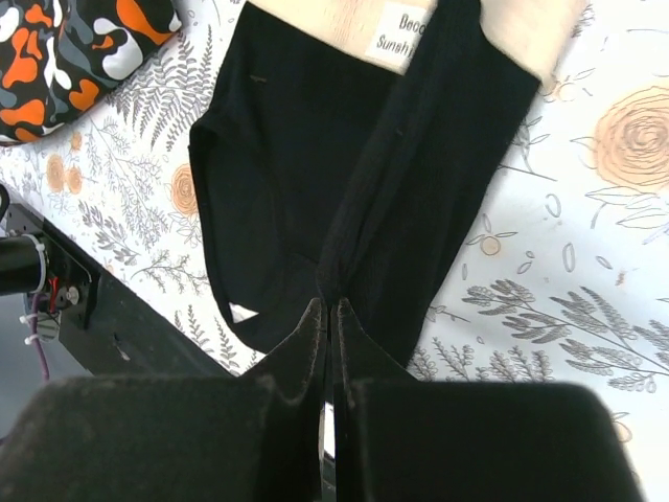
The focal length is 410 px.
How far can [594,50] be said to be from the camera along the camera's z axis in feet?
0.566

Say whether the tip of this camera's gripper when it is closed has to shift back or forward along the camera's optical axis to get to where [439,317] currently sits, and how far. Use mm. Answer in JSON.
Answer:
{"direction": "forward", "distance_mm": 72}

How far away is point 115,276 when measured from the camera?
0.388 metres

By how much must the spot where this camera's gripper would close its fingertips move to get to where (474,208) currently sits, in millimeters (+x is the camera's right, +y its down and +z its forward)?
(70, -42, 53)

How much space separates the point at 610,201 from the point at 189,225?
0.907 feet

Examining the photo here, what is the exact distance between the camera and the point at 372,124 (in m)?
0.219

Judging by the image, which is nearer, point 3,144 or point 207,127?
point 207,127

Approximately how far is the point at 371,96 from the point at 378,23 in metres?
0.039

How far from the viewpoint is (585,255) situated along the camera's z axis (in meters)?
0.181

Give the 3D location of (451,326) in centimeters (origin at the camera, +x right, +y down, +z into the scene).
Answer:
(6.2, 3.8, 21.8)

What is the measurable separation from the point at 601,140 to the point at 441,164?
6.7cm

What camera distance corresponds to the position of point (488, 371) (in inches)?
8.25

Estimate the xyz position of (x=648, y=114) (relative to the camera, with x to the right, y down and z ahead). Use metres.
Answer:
(0.128, -0.057, 0.165)

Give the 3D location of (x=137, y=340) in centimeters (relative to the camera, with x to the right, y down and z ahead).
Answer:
(-18.4, 7.9, 38.1)

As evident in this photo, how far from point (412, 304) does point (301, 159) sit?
0.357 feet

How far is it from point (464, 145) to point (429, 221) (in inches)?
1.50

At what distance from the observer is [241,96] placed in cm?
26.3

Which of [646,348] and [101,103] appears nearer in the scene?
[646,348]

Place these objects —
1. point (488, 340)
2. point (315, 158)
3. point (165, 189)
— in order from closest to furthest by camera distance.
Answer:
point (488, 340) < point (315, 158) < point (165, 189)

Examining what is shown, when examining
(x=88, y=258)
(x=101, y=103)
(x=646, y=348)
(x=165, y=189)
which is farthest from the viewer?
(x=88, y=258)

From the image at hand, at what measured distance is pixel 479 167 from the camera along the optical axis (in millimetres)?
193

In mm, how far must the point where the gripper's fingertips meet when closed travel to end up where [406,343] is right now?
89

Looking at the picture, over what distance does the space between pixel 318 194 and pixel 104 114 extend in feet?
0.846

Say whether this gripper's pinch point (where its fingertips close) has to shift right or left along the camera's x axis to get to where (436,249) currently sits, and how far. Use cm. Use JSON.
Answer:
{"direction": "right", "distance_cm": 5.1}

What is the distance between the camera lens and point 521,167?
192 mm

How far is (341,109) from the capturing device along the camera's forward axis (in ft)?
0.759

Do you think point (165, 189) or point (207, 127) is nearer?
point (207, 127)
